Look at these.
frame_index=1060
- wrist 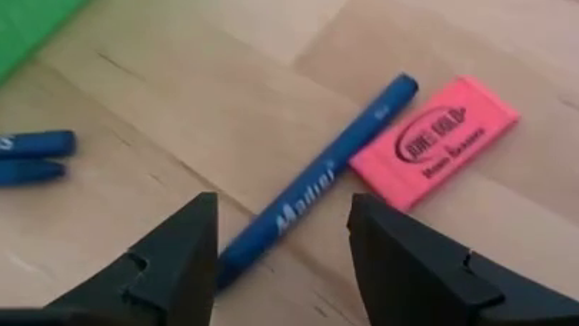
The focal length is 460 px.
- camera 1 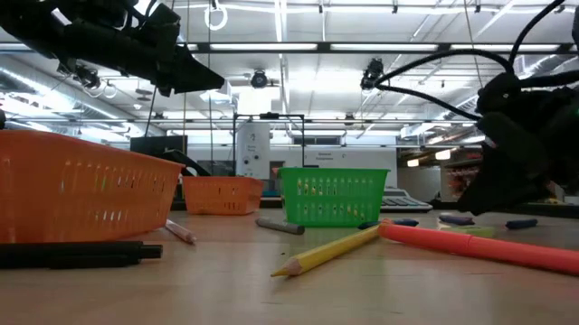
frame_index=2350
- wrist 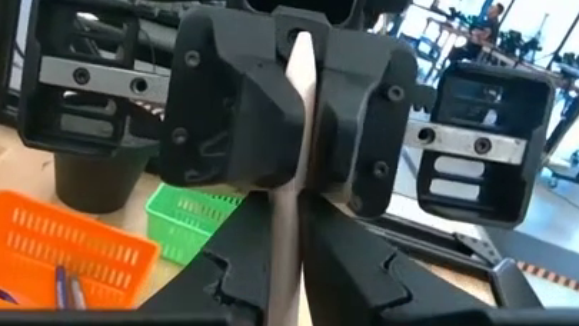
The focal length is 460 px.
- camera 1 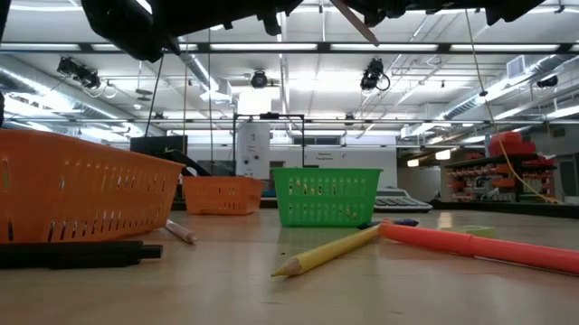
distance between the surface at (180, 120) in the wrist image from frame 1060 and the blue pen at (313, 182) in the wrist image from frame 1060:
5 cm
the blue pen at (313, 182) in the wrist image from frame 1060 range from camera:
13 cm
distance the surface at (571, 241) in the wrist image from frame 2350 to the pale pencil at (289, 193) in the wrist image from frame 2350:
386 cm
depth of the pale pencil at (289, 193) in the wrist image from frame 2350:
10 cm
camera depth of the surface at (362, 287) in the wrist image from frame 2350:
7 cm
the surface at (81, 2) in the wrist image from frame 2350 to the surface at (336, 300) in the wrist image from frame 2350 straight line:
13 cm
